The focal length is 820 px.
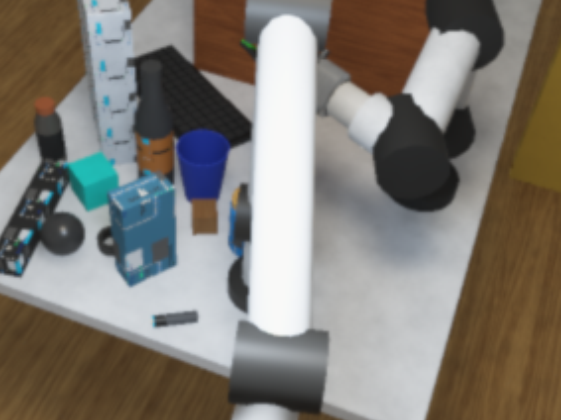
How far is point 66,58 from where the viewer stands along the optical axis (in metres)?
2.689

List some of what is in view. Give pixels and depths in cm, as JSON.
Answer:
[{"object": "bottle", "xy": [153, 125], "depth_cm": 122.1}, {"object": "block", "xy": [92, 179], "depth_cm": 125.1}]

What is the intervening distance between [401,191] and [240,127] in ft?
1.507

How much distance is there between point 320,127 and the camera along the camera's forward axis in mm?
1465

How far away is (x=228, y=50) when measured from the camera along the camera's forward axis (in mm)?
1497

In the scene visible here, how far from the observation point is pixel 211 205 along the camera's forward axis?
1259 mm

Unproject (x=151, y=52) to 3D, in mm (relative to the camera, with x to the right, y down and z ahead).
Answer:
(-246, -301, 1558)

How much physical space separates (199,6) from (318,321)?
0.626m

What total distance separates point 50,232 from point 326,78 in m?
0.453

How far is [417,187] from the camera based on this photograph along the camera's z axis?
1.040 meters

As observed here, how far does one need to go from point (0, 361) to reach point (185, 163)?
928mm

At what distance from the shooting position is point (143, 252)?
115.1 cm

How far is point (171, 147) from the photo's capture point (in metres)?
1.274

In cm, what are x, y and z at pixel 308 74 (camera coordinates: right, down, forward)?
(2.7, -13.5, 81.5)

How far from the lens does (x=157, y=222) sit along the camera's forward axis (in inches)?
44.36
